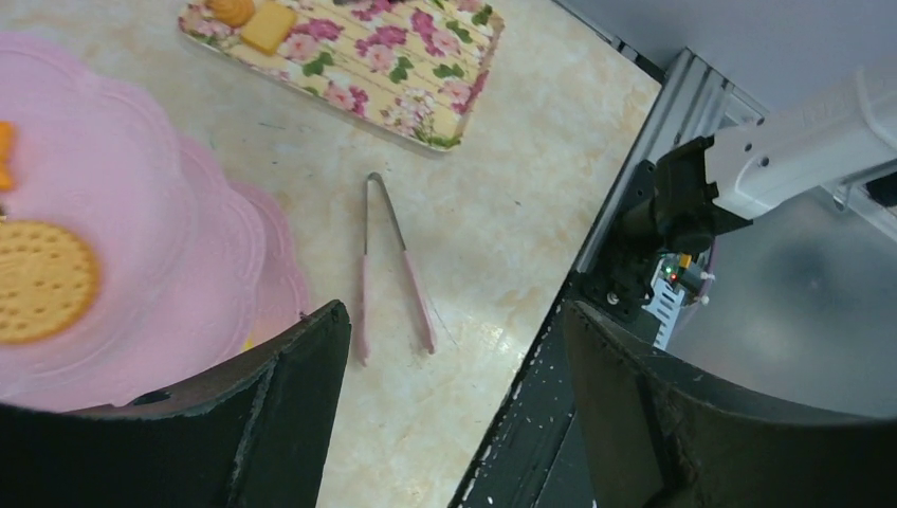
Q1. Could you tell me how far to the left or right the round yellow biscuit at (48, 261) is from the fingers, in metres? A rough figure will do.
A1. Something like 0.16 meters left.

Q2. Along the tool's pointing axis, how far past the tip is the round yellow biscuit at (48, 261), in metres? A rough figure will do.
A2. Estimated 0.03 meters.

